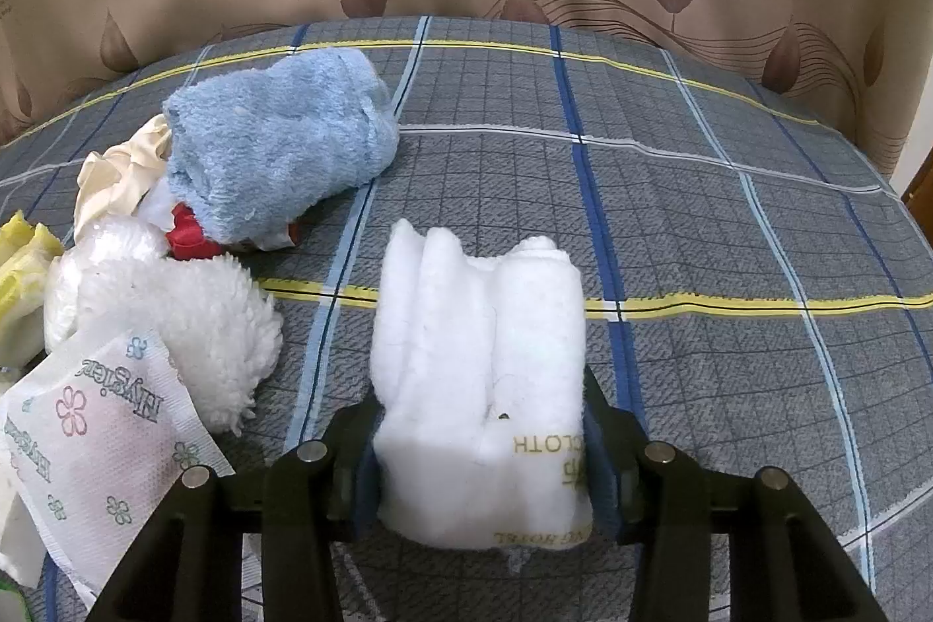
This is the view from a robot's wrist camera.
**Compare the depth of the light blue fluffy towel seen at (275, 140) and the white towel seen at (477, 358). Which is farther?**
light blue fluffy towel

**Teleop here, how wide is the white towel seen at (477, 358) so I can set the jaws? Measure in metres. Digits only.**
0.051

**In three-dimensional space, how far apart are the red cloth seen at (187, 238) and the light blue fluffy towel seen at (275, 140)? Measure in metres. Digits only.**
0.048

